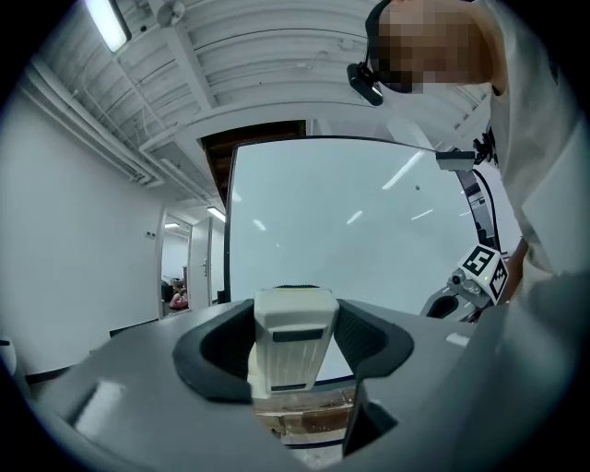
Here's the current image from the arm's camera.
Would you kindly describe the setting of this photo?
It is an indoor room with white walls, a white ceiling with exposed beams and pipes, and an open doorway.
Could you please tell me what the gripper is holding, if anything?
A pale, off-white block-like object
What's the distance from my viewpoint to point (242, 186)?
About 45 cm.
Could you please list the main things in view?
Whiteboard, person, gripper, pale held object, marker-patterned device, doorway, ceiling lights
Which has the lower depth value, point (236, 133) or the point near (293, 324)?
That would be the point near (293, 324).
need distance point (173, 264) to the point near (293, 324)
Approximately 469 cm.
